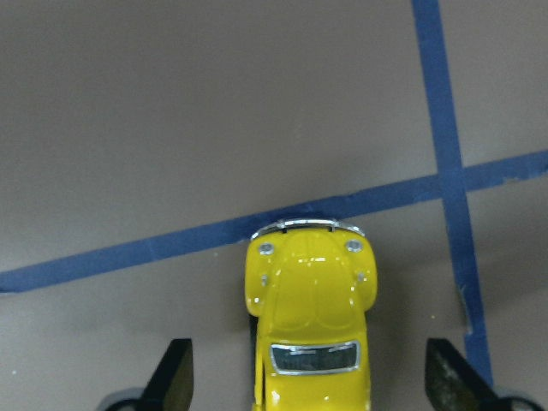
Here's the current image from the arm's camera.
Question: Please report the up or down distance, in the wrist camera image, between the gripper's pointing line and the car at pixel <311, 269>.
Answer: up 3.9 cm

